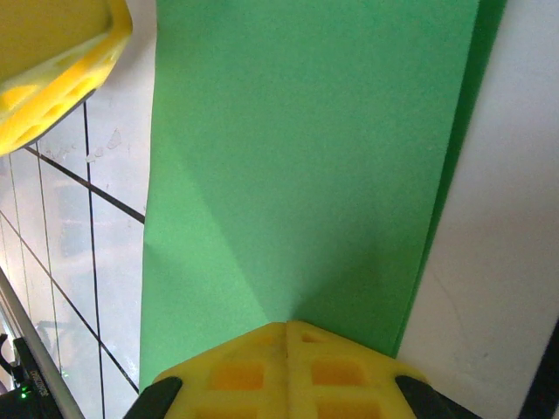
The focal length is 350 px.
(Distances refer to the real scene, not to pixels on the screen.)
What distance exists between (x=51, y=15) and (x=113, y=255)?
0.129 meters

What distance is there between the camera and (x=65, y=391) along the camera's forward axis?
306 mm

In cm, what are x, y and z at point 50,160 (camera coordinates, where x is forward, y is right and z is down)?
(23.0, -15.4, -3.6)

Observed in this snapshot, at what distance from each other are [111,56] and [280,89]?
1.96 inches

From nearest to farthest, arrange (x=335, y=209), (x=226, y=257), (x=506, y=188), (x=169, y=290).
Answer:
(x=506, y=188)
(x=335, y=209)
(x=226, y=257)
(x=169, y=290)

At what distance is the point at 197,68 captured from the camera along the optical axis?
0.344 ft

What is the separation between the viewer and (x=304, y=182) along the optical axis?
84 millimetres

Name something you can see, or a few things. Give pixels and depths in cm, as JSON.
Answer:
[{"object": "paper", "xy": [305, 157], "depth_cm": 8.3}]

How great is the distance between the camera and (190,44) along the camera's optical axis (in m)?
0.105

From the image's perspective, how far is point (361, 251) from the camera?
7.6 cm

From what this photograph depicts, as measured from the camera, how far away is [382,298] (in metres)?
0.074

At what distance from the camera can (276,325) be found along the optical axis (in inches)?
3.39

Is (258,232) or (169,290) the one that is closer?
(258,232)

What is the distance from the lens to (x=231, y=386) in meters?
0.073

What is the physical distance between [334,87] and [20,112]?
0.081 metres

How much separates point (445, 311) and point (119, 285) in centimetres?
16.2

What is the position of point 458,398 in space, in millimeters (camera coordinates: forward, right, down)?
(66, 35, 36)

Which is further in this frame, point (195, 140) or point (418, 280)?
point (195, 140)
